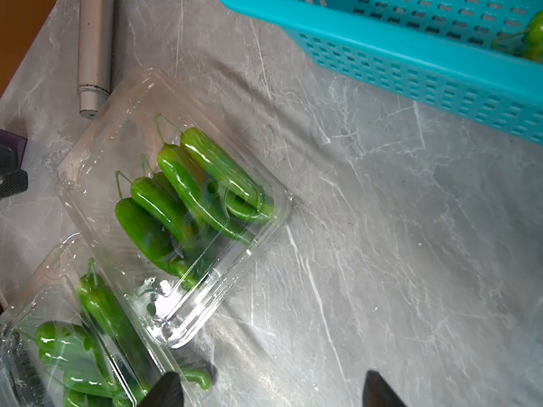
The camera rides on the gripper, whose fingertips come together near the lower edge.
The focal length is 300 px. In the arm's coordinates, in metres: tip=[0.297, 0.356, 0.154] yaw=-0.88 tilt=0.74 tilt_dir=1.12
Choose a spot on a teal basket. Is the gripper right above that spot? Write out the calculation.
Teal basket: pixel (344, 1)
Spot straight below the gripper: (339, 327)
Gap right in the picture ~ 0.015 m
Gap up in the picture ~ 0.246 m
Picture right, in the arm's axes = (cos(yaw), sin(yaw)) = (cos(-0.88), sin(-0.88)) = (0.637, -0.771)
Picture up, in the arm's axes = (-sin(yaw), cos(yaw)) = (0.771, 0.637)
Move = gap right * picture right + gap up * picture up = 0.015 * (0.637, -0.771) + 0.246 * (0.771, 0.637) = (0.199, 0.145) m
New position = tip + move = (0.297, 0.356) + (0.199, 0.145) = (0.496, 0.501) m
Distance to move = sqrt(0.199**2 + 0.145**2) = 0.246 m
Lined up (within 0.02 m)? 0.246 >= 0.02, so no
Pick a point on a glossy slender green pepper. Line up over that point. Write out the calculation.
Glossy slender green pepper: pixel (187, 177)
Spot straight below the gripper: (339, 327)
Gap right in the picture ~ -0.103 m
Gap up in the picture ~ 0.103 m
Picture right, in the arm's axes = (cos(yaw), sin(yaw)) = (cos(-0.88), sin(-0.88)) = (0.637, -0.771)
Picture up, in the arm's axes = (-sin(yaw), cos(yaw)) = (0.771, 0.637)
Move = gap right * picture right + gap up * picture up = -0.103 * (0.637, -0.771) + 0.103 * (0.771, 0.637) = (0.014, 0.145) m
New position = tip + move = (0.297, 0.356) + (0.014, 0.145) = (0.311, 0.501) m
Distance to move = sqrt(0.014**2 + 0.145**2) = 0.146 m
Lined up to begin with (within 0.02 m)? 0.146 >= 0.02, so no
